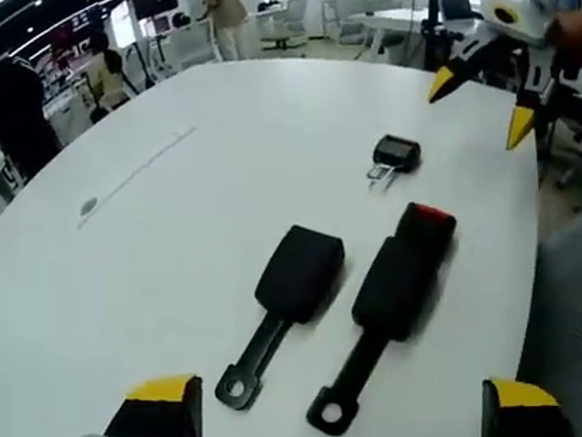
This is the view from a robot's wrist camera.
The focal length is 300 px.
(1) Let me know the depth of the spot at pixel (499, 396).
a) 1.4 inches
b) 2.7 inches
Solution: b
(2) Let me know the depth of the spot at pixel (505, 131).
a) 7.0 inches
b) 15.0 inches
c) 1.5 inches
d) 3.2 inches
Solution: b
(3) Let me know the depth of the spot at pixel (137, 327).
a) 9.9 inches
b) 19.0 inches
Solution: a
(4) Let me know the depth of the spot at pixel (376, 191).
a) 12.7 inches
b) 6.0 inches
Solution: a
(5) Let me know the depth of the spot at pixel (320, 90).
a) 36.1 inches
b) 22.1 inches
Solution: b
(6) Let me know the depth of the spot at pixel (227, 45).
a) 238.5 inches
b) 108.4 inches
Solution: b
